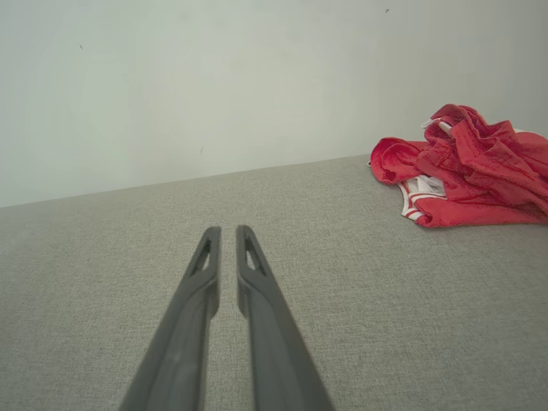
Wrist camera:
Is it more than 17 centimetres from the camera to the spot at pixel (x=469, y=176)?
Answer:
Yes.
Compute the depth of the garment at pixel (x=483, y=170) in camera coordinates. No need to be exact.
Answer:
28 centimetres.
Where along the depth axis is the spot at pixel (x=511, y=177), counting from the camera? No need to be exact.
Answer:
27 centimetres.
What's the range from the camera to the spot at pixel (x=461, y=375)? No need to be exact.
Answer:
17 centimetres.
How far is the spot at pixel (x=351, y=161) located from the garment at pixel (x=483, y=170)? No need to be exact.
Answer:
20 centimetres.
